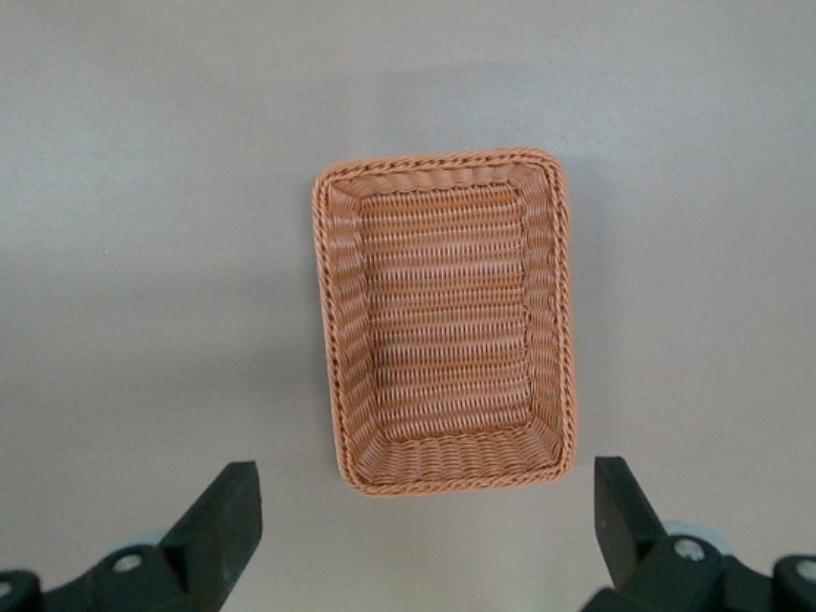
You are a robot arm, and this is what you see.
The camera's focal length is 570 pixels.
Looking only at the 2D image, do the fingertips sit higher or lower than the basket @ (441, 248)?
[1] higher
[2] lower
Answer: [2] lower
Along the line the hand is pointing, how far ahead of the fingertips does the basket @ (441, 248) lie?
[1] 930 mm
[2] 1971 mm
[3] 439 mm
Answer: [3] 439 mm
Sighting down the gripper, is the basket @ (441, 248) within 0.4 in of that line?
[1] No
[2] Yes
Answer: [1] No
